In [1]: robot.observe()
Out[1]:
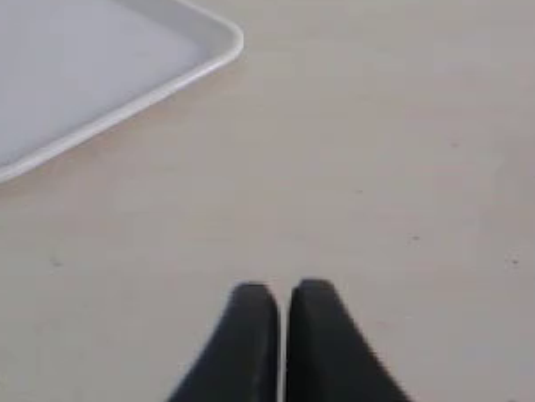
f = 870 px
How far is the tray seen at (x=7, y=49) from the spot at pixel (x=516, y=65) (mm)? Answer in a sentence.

They're about 303 millimetres apart.

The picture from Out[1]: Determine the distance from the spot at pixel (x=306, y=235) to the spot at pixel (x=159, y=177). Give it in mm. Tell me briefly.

approx 84 millimetres

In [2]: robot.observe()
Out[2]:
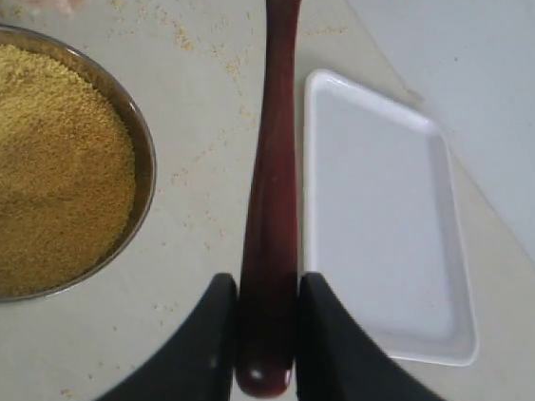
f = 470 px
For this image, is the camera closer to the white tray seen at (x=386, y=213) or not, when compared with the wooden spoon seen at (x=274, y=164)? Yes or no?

no

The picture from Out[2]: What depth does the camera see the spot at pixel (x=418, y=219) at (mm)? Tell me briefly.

Roughly 484 millimetres.

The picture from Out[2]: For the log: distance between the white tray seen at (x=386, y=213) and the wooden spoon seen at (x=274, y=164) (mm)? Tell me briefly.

Roughly 367 millimetres in a straight line.

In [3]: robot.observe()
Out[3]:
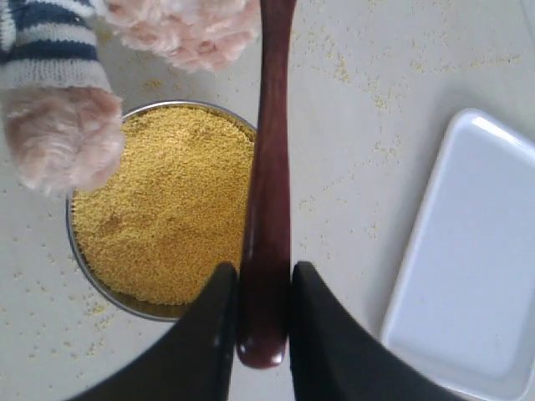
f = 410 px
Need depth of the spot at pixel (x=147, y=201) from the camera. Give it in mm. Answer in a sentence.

The depth is 275 millimetres.

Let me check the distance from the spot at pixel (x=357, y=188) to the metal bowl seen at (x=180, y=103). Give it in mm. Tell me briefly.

roughly 187 millimetres

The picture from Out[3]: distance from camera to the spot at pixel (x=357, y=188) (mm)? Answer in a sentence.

It's about 375 millimetres away.

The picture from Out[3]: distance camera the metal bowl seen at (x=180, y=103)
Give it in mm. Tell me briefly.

About 262 millimetres.

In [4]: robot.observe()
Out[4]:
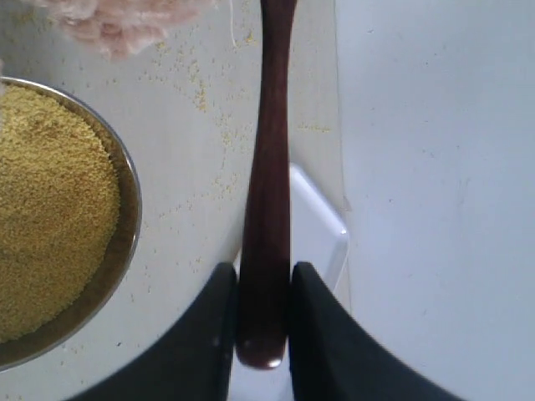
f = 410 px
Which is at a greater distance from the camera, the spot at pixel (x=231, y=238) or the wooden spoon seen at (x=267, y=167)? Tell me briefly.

Looks like the spot at pixel (x=231, y=238).

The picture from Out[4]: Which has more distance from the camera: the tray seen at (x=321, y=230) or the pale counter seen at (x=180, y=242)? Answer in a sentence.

I'd go with the tray.

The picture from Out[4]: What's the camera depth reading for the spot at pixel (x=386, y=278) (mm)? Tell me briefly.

Depth: 559 millimetres.

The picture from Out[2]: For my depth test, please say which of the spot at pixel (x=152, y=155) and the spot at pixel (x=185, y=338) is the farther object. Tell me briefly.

Farther: the spot at pixel (x=152, y=155)

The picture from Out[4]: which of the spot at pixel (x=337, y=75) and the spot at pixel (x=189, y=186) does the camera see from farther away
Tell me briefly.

The spot at pixel (x=337, y=75), by depth.

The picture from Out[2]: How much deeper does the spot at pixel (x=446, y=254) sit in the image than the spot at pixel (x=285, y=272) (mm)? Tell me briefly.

By about 378 millimetres.

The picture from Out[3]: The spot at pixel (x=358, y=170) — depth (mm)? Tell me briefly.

Maybe 376 millimetres.

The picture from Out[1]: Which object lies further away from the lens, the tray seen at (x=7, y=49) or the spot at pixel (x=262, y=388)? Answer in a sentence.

The tray seen at (x=7, y=49) is the farther one.

